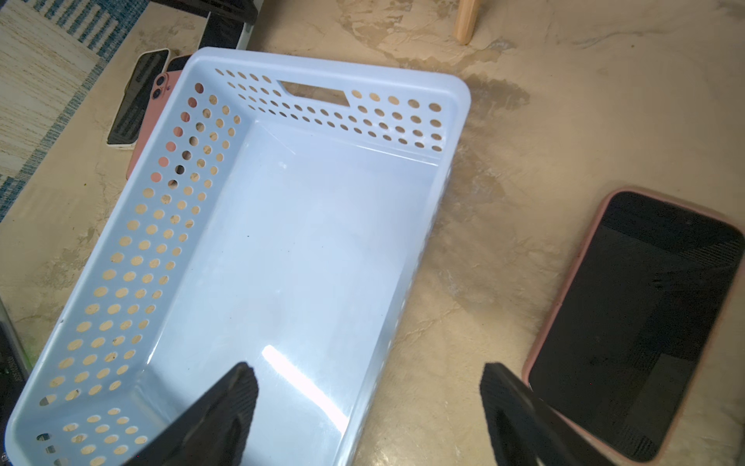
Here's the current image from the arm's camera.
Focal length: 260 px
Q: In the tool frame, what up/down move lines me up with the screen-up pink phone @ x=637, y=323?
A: It's 1.5 in down in the gripper's frame.
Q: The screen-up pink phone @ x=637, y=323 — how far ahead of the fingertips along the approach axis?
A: 2.6 in along the approach axis.
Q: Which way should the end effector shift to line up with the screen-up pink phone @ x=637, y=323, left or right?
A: right
